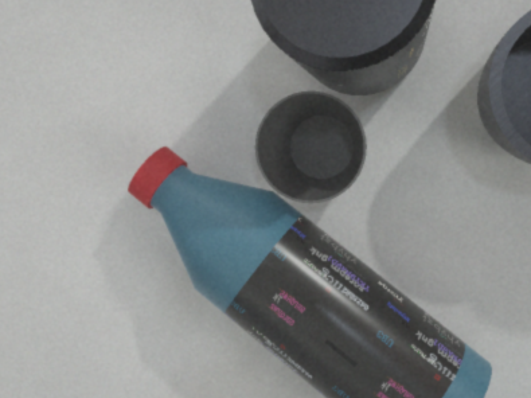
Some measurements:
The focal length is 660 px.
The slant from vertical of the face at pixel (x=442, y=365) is 46 deg.
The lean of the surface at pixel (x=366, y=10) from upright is 90 deg.
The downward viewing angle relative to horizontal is 78 deg.
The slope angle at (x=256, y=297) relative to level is 13 deg.
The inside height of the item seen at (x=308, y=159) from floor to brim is 4.6 centimetres.
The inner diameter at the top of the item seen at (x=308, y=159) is 4.9 centimetres.
